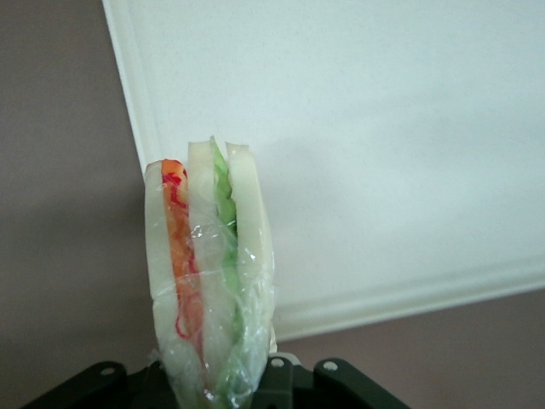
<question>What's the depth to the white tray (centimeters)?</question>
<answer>Around 22 cm.</answer>
